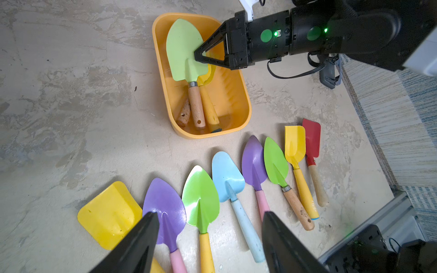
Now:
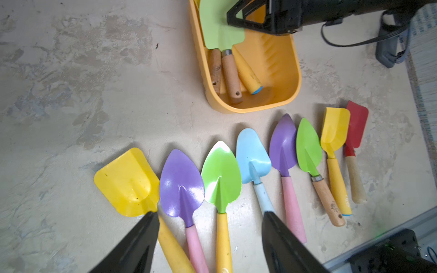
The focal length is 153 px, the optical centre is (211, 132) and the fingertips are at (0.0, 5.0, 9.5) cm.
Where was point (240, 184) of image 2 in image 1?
[218, 203]
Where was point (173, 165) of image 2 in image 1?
[155, 192]
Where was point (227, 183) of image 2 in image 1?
[206, 204]
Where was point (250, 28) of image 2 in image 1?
[214, 64]
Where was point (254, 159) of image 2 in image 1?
[229, 178]
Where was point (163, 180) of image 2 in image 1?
[146, 208]
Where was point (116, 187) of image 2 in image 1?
[100, 222]
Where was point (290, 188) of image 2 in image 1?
[264, 200]
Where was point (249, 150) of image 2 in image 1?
[224, 171]
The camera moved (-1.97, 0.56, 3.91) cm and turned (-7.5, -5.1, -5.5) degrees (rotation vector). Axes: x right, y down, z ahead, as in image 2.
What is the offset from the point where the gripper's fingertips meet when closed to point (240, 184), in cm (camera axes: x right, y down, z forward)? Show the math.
Match in image 1: (218, 203)
Lens distortion: small, but non-square pixels can throw off triangulation
Estimated depth: about 26.2 cm
Right of the camera: about 5.0 cm
Down from the camera: about 8.3 cm
Offset = (right, down, depth) - fingertips = (5.0, 8.3, 26.2) - (0.0, 5.0, 9.5) = (5.0, 3.3, 16.7) cm
Would the fingertips close on that exact spot? no
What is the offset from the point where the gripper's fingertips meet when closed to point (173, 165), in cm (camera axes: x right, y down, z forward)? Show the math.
Match in image 1: (155, 192)
Lens distortion: small
Without the rotation = (155, 192) rotated by (7.5, 5.1, 5.5) degrees = (168, 164)
Parallax in x = 168 - 173 = -5 px, too small to triangulate
Estimated depth: about 23.7 cm
Right of the camera: about -5.8 cm
Down from the camera: about 4.7 cm
Offset = (right, down, depth) - fingertips = (-5.8, 4.7, 23.7) - (0.0, 5.0, 9.5) = (-5.8, -0.3, 14.2) cm
Would the fingertips close on that exact spot? no
